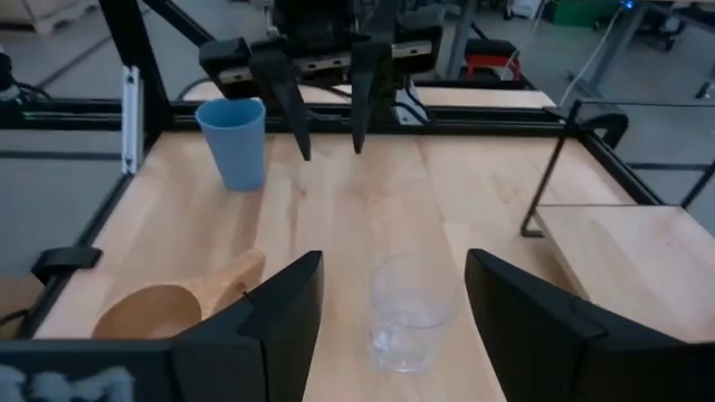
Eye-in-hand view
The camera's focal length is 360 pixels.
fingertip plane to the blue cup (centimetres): 32.5
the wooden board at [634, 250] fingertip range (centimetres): 40.3
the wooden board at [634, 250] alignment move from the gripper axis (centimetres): right 28.8, down 13.0
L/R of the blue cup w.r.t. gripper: left
